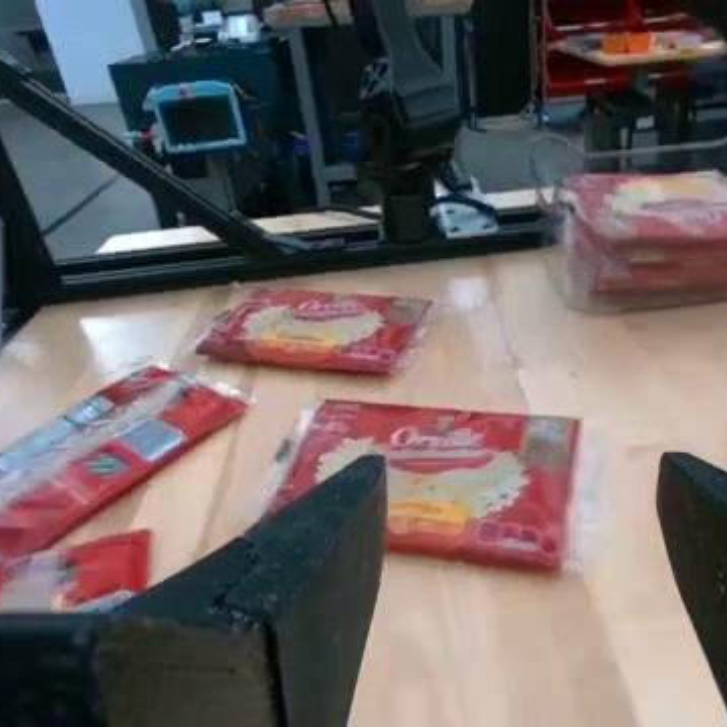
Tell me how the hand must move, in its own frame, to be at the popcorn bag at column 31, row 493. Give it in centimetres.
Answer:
25.0 to the left, 13.8 down, 21.8 forward
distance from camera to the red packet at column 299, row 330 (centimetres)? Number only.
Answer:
50.2
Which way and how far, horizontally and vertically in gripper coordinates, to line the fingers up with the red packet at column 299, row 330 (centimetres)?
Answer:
13.3 to the left, 9.5 down
